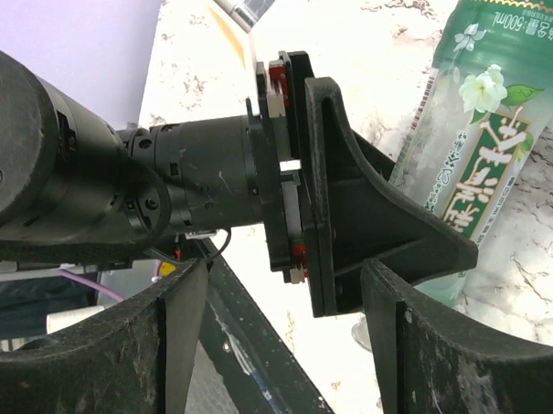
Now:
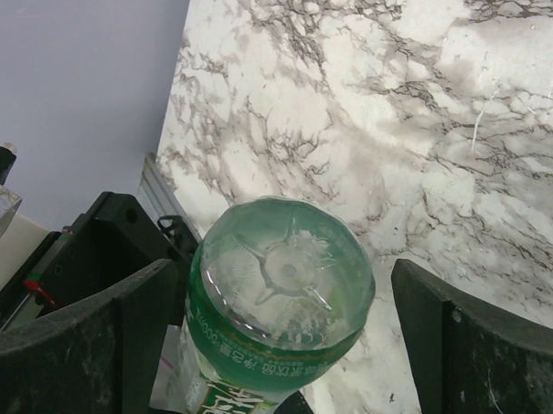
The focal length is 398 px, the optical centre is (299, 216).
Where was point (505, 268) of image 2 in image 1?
hidden
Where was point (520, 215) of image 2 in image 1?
hidden
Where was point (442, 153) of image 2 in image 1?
hidden
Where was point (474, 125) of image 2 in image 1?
hidden
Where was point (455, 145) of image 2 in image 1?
hidden
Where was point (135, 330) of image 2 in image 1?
on the gripper
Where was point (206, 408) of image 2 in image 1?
hidden
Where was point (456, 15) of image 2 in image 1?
out of view
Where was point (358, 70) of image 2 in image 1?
out of view
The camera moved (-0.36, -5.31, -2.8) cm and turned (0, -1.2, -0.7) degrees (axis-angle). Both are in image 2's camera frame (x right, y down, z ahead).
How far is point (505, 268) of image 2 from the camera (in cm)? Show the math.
Same point in image 1: hidden, so can't triangulate
Estimated depth ≈ 24.7 cm
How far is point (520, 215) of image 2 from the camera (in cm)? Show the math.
Same point in image 1: hidden, so can't triangulate
Estimated depth ≈ 24.0 cm
